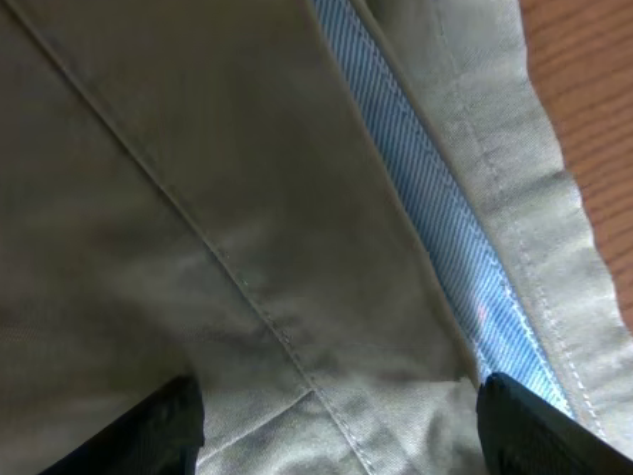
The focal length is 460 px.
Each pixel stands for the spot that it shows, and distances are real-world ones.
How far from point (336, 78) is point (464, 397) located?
0.080 metres

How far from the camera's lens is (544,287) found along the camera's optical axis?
116mm

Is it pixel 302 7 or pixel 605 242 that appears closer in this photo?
pixel 302 7

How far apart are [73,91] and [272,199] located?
4.5 cm

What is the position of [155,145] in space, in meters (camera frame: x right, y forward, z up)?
(-0.034, 0.098, 0.019)

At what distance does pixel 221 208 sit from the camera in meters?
0.101

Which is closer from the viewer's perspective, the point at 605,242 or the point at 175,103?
the point at 175,103

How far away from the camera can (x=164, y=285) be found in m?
0.102

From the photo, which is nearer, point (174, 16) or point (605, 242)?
point (174, 16)

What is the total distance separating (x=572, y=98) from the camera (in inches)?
4.42

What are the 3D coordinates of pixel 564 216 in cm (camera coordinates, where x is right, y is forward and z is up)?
(6.3, 11.4, 0.5)

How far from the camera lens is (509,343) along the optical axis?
11.4cm

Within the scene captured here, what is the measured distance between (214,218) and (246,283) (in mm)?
16

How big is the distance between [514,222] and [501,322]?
0.082 ft

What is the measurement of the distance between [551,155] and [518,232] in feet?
0.068

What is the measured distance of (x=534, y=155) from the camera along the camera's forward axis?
110 mm

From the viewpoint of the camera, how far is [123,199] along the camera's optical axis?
99 mm

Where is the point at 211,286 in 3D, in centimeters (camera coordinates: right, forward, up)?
(-2.3, 10.3, -1.1)

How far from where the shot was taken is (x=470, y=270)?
10.9cm

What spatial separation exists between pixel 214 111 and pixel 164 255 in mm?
32

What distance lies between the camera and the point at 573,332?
0.394 feet
